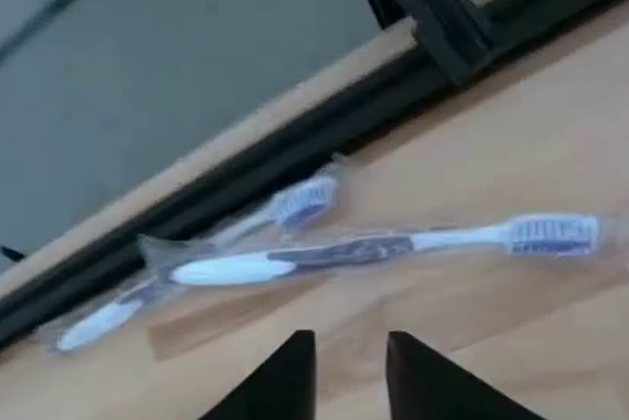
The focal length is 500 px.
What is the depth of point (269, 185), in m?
0.220
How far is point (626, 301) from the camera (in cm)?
16.9
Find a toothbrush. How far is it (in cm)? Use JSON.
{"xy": [553, 234], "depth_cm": 17.9}
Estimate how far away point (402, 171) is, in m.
0.207
